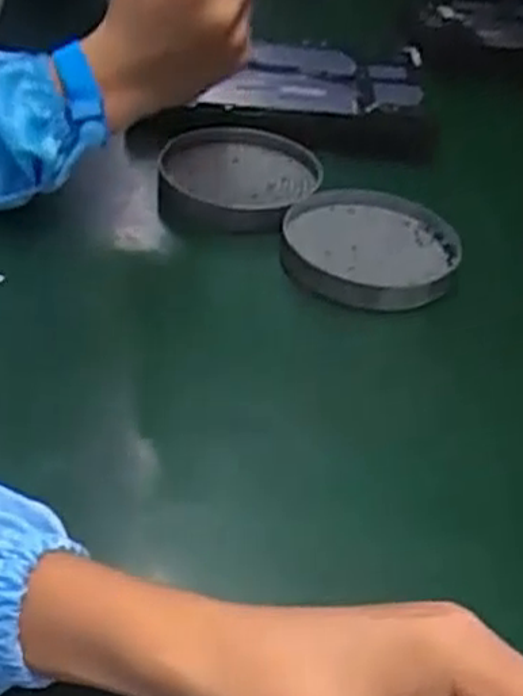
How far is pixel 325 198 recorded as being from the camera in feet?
2.140

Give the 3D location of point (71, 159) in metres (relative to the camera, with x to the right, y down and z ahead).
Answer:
(-0.125, -0.123, 0.605)

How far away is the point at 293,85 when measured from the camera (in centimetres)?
78.4

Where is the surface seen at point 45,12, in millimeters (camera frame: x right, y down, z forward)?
(-259, -397, 1120)

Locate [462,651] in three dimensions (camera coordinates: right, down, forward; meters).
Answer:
(0.058, 0.089, 0.262)

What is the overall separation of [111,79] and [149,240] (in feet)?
0.360

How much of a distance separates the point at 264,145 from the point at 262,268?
0.395ft

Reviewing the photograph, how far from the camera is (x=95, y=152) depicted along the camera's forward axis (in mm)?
617

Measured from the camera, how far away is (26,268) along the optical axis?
2.165 feet

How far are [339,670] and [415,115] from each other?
0.586 metres

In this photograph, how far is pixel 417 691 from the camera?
0.263m

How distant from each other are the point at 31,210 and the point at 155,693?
425 millimetres

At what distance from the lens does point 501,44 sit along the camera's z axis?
37.15 inches

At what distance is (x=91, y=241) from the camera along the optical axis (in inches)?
25.66

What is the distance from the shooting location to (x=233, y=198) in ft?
2.188

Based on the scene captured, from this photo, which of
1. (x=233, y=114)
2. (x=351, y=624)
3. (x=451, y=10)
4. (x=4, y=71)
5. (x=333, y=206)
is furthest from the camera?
(x=451, y=10)

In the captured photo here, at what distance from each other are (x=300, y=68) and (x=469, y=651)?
0.637m

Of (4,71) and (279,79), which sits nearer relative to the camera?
(4,71)

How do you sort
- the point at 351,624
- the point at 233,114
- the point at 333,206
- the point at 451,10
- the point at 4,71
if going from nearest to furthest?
1. the point at 351,624
2. the point at 4,71
3. the point at 333,206
4. the point at 233,114
5. the point at 451,10

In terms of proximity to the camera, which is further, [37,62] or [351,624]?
[37,62]

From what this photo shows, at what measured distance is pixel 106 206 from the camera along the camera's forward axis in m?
0.638

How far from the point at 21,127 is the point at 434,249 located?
10.98 inches

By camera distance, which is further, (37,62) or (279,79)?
(279,79)
